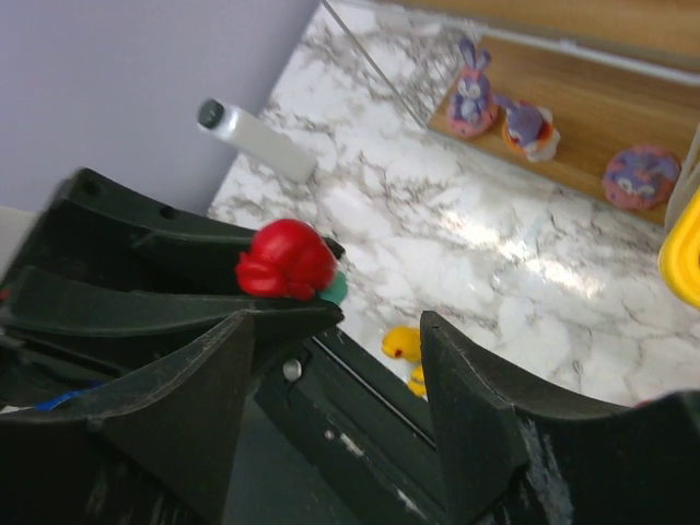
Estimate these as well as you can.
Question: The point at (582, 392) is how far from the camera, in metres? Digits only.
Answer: 0.408

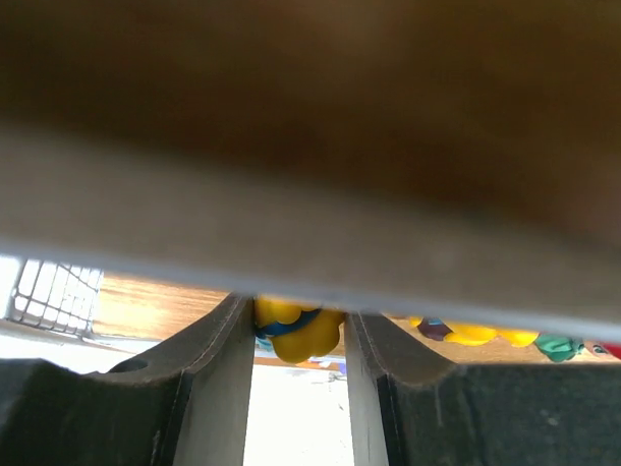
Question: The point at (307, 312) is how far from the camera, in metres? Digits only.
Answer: 0.127

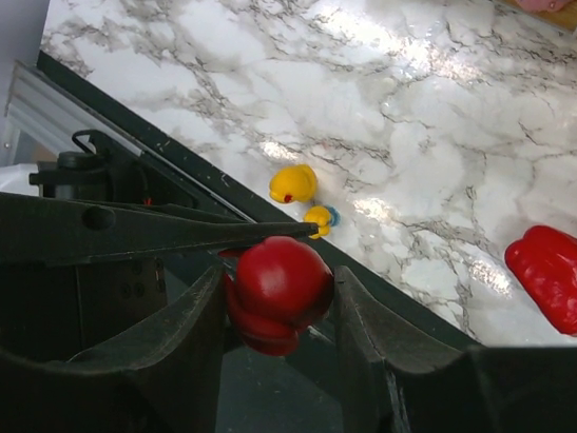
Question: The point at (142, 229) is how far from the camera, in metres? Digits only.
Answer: 0.140

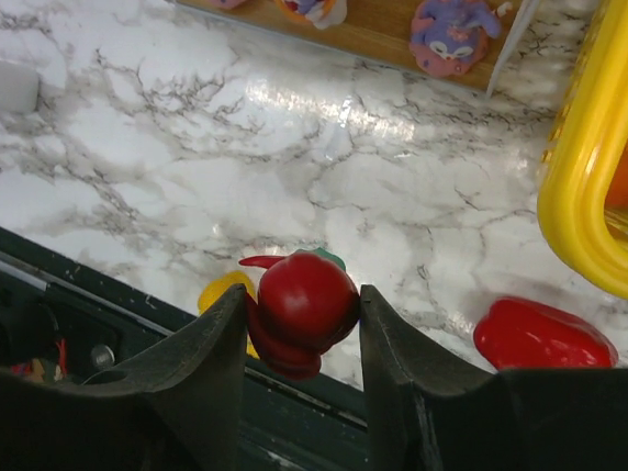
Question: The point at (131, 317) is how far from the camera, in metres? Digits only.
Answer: 0.468

